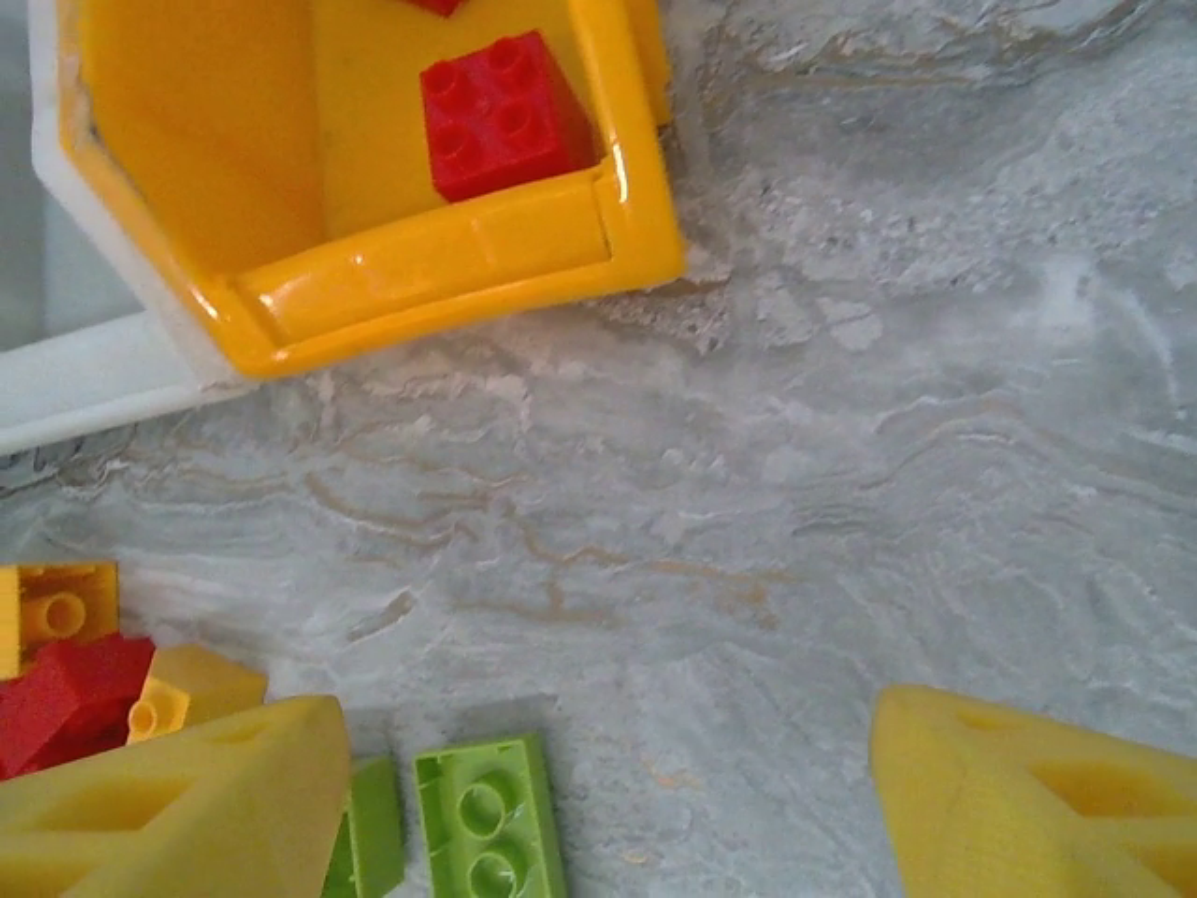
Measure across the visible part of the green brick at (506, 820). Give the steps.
Physical size ~ 3.4 cm
Edge pixels: (423, 832), (555, 814)
Size in the image = sqrt((555 - 423)**2 + (832 - 814)**2) = 133 px
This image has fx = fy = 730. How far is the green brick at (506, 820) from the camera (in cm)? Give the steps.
Depth = focal length * physical size / size in the image = 730 * 3.4 / 133 = 18.7 cm
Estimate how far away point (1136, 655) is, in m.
0.15
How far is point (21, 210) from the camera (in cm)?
25.9
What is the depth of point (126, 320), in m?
0.19
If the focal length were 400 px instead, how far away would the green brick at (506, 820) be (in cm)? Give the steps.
Depth = focal length * physical size / size in the image = 400 * 3.4 / 133 = 10.2 cm
